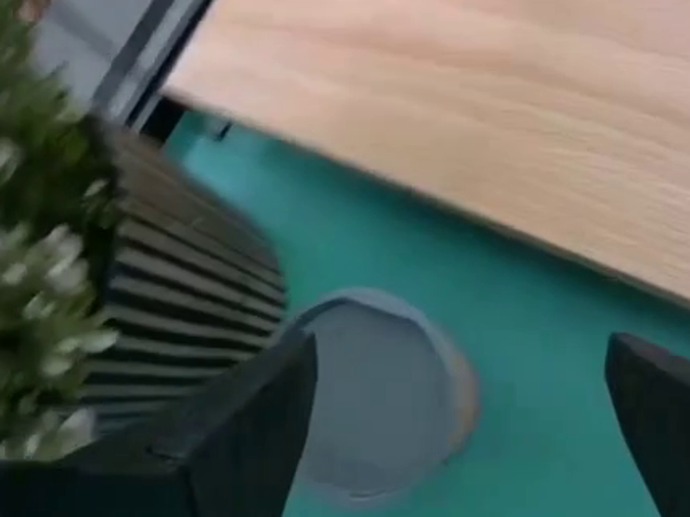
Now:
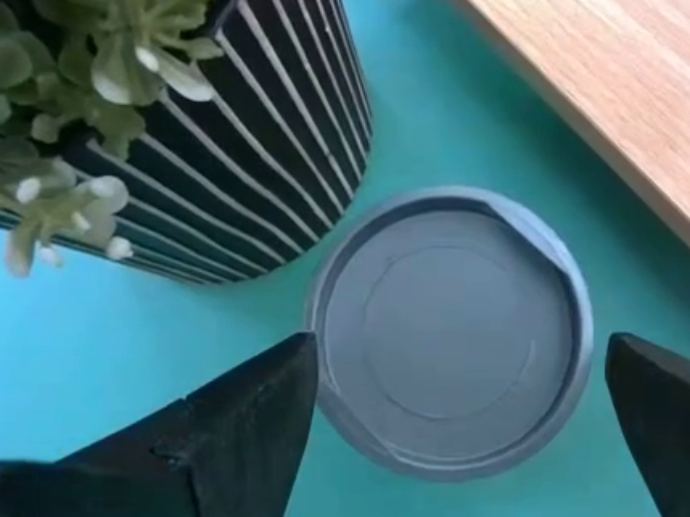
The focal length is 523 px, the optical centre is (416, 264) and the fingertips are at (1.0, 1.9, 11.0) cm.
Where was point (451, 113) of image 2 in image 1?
[333, 218]
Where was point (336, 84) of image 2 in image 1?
[227, 252]
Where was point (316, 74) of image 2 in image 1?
[208, 257]
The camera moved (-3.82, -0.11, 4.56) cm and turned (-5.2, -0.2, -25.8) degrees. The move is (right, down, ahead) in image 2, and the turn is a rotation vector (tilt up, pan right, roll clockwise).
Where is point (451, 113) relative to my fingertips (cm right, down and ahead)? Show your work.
Same point in image 1: (333, 218)
Lens distortion: small
Corrected for the turn = (333, 218) rotated by (5.2, 0.2, 25.8) degrees = (373, 139)
Disparity in x = 373 - 451 = -78 px
Pixels from centre = 373 - 416 = -43 px
Depth = (focal length * move right - pixels from centre * move ahead) / disparity = (523 * (-3.82) - (-43) * 4.56) / (-78) = (-1997.86 - (-196.08)) / (-78) = -1801.78 / (-78) = 23.1 cm
Right of the camera = (x - centre x) * depth / focal length = (451 - 416) * 23.1 / 523 = 1.5 cm
Down from the camera = (y - centre y) * depth / focal length = (113 - 264) * 23.1 / 523 = -6.7 cm
Offset = (right, down, depth) - fingertips = (1.5, -6.7, 23.1) - (1.0, 1.9, 11.0) = (0.5, -8.6, 12.1) cm
Between the fingers? no
